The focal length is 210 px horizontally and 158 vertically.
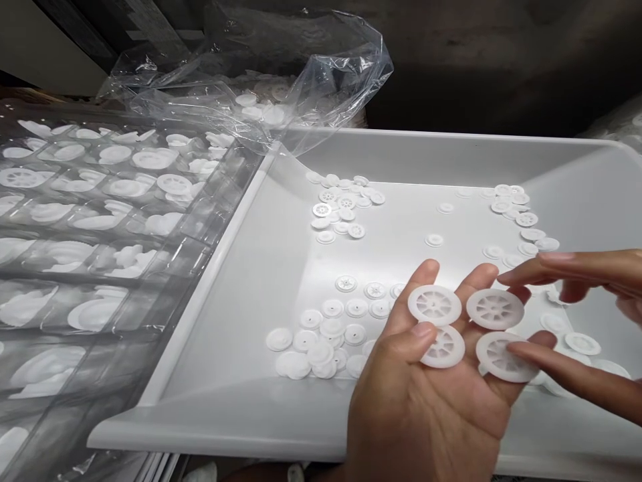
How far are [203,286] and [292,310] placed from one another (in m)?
0.10

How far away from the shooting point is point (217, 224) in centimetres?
24.1

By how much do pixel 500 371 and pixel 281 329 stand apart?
0.20m

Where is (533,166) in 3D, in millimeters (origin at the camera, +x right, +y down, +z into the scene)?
(314, -146, 273)

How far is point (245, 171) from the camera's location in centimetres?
27.9

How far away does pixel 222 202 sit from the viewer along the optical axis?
253mm

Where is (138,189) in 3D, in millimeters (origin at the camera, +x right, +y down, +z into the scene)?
(-179, -69, 246)

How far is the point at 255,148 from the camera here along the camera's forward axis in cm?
27.5

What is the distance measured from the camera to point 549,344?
0.303ft

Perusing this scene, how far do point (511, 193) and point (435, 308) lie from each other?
0.35 metres

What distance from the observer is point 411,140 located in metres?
0.28

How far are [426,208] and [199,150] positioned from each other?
320mm

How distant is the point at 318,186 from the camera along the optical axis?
1.176 feet

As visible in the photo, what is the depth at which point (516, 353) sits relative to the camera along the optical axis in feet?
0.28

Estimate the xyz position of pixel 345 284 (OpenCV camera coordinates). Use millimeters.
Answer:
(32, 71, 262)

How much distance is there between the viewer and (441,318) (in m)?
0.11
